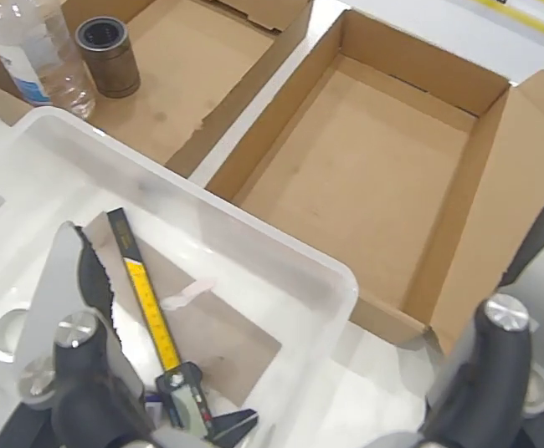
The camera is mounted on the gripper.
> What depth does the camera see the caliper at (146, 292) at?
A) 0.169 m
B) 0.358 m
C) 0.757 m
B
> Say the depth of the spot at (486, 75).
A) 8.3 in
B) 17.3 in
B
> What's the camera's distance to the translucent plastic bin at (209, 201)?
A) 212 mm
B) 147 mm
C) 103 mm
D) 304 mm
D
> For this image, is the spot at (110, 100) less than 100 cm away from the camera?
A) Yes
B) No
A
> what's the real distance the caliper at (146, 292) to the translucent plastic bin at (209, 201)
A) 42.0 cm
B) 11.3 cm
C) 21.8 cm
B
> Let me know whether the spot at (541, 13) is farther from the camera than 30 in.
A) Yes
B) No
A
